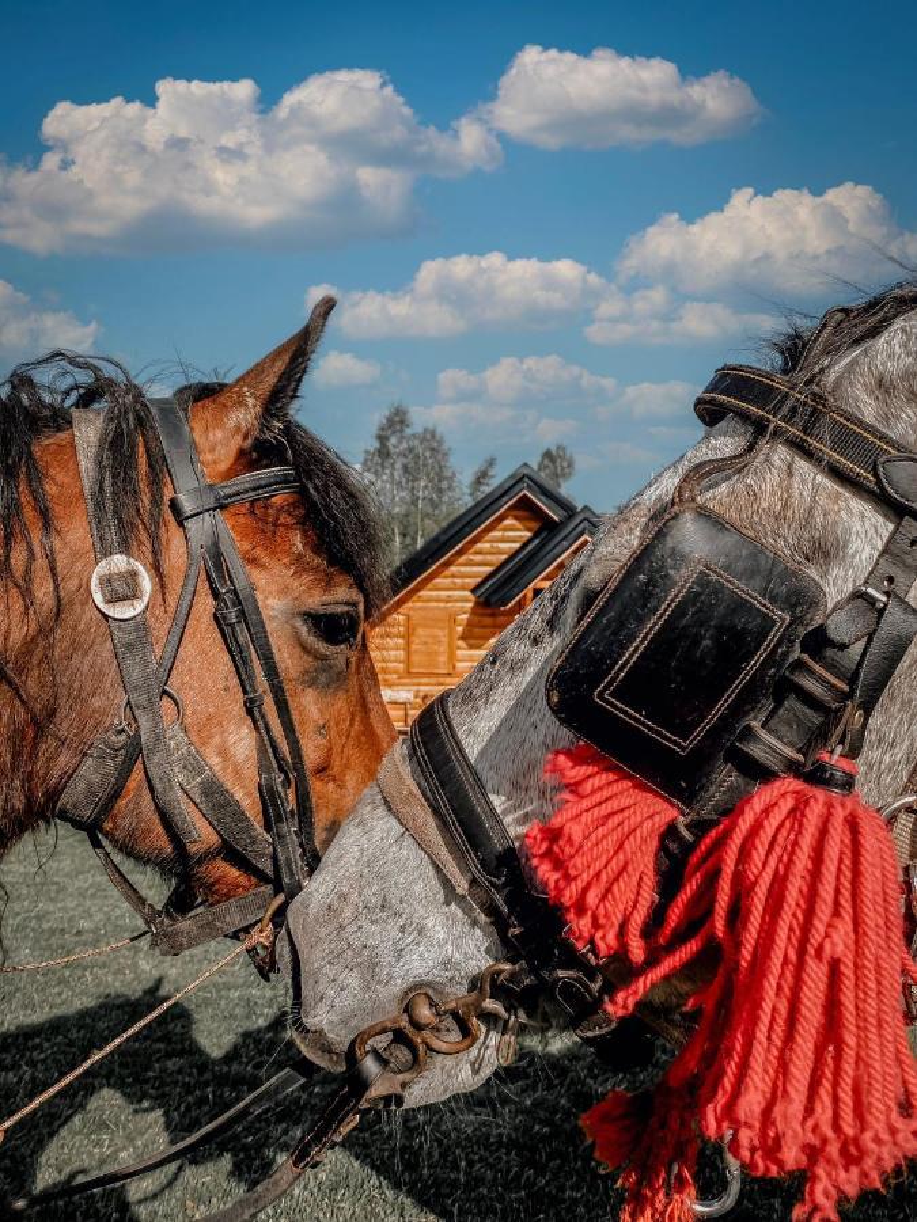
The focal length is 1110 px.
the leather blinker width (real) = 0.134 m
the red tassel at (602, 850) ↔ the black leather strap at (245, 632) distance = 0.439 m
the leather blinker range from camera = 0.577 m
